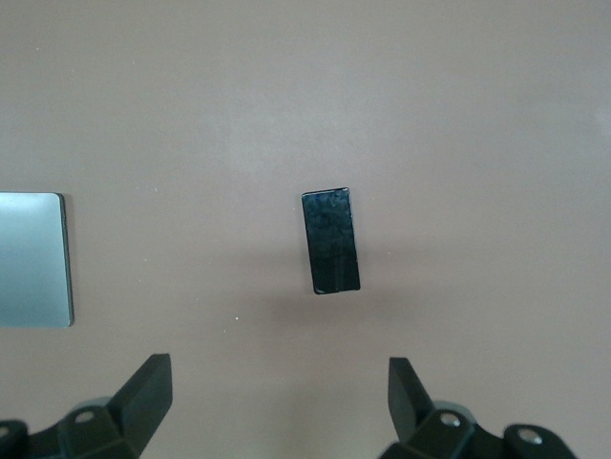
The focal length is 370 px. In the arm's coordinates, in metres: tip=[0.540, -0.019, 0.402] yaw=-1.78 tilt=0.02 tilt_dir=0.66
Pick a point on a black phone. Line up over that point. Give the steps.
Black phone: pixel (327, 210)
Going straight down, the gripper lands at: (302, 242)
Offset right in the picture ≈ 0.038 m
Offset up in the picture ≈ 0.050 m
Picture right, in the arm's axes = (cos(yaw), sin(yaw)) = (cos(-1.78), sin(-1.78)) = (-0.208, -0.978)
Picture up, in the arm's axes = (-sin(yaw), cos(yaw)) = (0.978, -0.208)
Move = offset right × picture right + offset up × picture up = 0.038 × (-0.208, -0.978) + 0.050 × (0.978, -0.208) = (0.041, -0.048) m
Target = tip + move = (0.540, -0.019) + (0.041, -0.048) = (0.581, -0.067) m
Length of the move = √(0.041² + (-0.048)²) = 0.063 m
Lined up before moving (within 0.02 m)? 0.063 ≥ 0.02, so no
